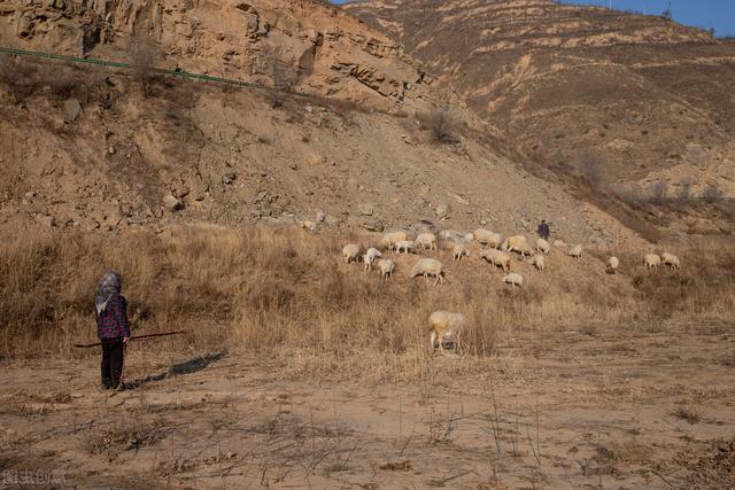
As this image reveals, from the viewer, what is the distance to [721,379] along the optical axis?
7.02 meters

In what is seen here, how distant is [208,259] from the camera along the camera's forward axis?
12688 millimetres

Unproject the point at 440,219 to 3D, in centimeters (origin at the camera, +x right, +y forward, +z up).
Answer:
(274, 2102, 95)

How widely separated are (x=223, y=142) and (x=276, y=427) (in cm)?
1595

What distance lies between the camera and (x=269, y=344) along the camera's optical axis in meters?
9.72

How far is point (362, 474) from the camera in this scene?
164 inches

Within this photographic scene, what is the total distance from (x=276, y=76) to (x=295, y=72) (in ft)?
5.14

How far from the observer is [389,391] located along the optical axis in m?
6.60

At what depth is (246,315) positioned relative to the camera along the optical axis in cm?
1097

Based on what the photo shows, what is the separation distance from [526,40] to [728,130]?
2760cm

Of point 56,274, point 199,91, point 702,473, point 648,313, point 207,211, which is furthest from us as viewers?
point 199,91

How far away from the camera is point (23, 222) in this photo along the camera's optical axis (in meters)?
13.8

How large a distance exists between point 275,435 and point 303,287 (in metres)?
7.94

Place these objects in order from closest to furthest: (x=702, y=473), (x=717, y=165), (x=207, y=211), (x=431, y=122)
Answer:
(x=702, y=473), (x=207, y=211), (x=431, y=122), (x=717, y=165)

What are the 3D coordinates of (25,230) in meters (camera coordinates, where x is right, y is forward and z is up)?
(-8.12, 13.27, 0.35)

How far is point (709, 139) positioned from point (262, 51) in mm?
38683

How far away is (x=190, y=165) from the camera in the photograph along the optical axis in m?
18.0

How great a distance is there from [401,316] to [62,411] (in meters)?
6.62

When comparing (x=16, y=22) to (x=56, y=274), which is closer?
(x=56, y=274)

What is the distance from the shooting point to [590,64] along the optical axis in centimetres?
5866

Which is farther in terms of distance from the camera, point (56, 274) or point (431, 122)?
point (431, 122)

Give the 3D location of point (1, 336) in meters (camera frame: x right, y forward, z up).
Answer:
(-5.96, 9.10, -1.50)

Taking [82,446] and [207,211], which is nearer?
[82,446]
